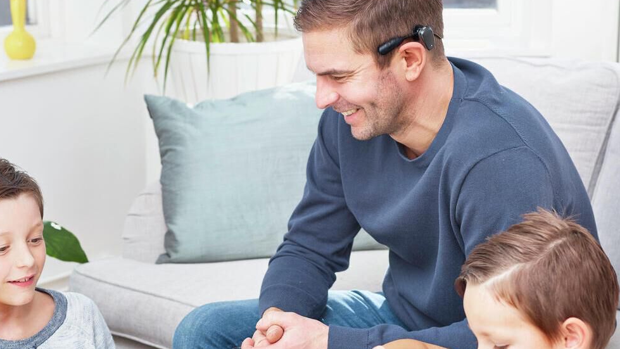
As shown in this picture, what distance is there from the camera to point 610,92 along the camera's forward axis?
220cm

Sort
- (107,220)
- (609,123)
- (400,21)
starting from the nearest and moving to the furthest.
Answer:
(400,21)
(609,123)
(107,220)

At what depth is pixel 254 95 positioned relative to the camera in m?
2.56

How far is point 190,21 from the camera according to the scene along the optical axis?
342cm

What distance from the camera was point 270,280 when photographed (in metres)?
1.90

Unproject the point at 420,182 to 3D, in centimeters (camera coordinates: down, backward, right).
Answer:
(1, -169, 19)

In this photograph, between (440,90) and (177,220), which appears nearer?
(440,90)

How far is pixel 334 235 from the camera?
1.98 m

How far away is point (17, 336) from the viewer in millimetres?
1735

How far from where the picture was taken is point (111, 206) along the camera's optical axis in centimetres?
377

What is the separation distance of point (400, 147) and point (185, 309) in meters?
0.65

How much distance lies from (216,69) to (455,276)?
176 centimetres

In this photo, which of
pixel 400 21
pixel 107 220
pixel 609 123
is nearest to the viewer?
pixel 400 21

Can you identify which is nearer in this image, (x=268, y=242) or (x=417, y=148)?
(x=417, y=148)

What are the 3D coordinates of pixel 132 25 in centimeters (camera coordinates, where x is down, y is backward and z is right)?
(-56, -377, -67)

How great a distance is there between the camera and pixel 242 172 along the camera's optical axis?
2447mm

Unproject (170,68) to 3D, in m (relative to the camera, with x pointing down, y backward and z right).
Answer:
(-0.37, -3.54, -0.50)

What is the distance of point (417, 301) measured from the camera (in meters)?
1.81

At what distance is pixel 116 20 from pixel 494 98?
2347 millimetres

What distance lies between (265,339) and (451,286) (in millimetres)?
333

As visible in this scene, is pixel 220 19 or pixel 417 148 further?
pixel 220 19

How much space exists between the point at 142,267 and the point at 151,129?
1.50 m

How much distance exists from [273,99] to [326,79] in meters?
0.87
